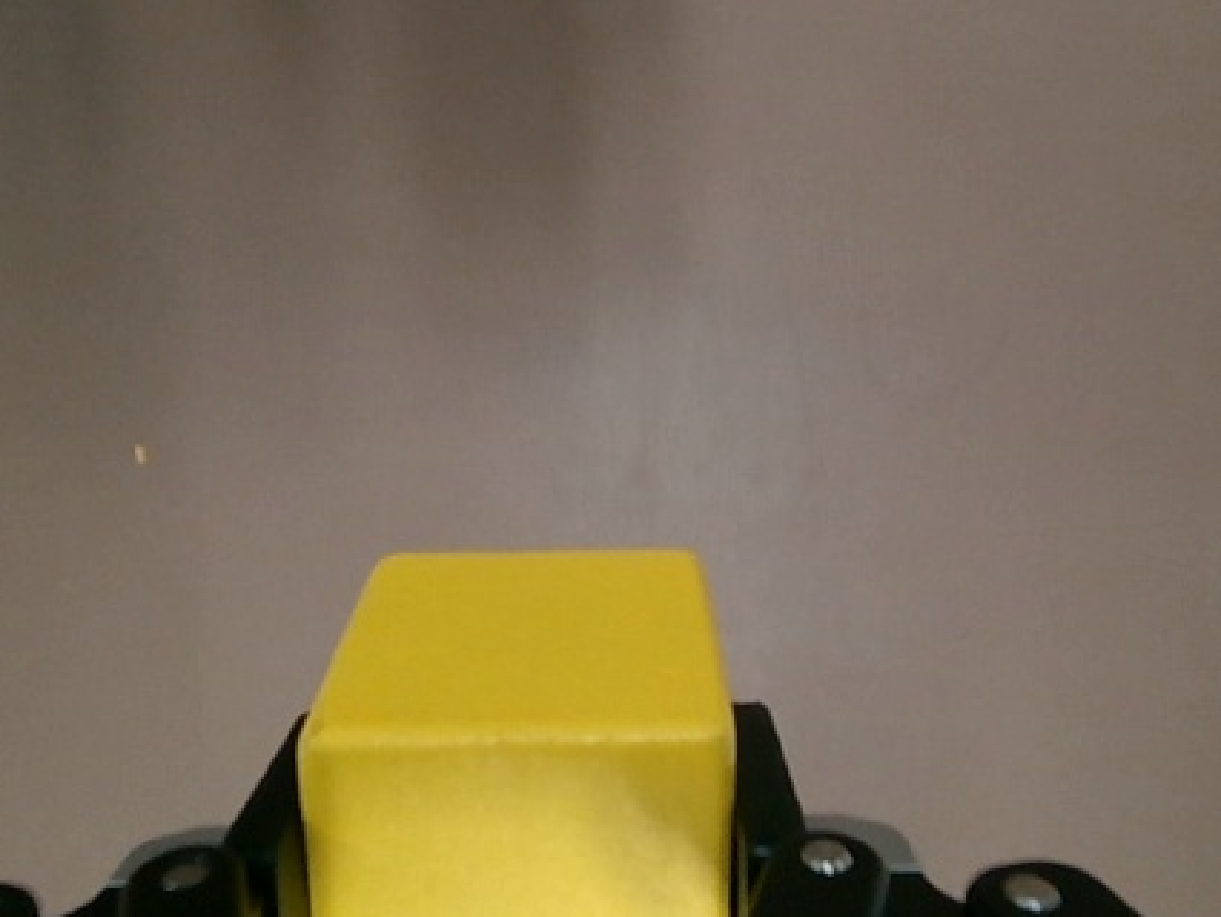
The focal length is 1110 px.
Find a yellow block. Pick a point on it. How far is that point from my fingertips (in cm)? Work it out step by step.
Where the fingertips would meet: pixel (533, 760), depth: about 16.4 cm
Yellow block: pixel (520, 726), depth: about 12.5 cm
Ahead = object depth - fingertip depth = 12.5 - 16.4 = -3.9 cm
Right of the fingertips: about 0.1 cm
Down from the fingertips: about -1.8 cm
Straight-line distance = sqrt(ahead^2 + right^2 + down^2) = sqrt((-3.9)^2 + 0.1^2 + (-1.8)^2) = 4.3 cm
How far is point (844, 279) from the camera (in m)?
0.429
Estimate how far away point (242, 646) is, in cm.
45.4
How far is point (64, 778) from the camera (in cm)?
46.4
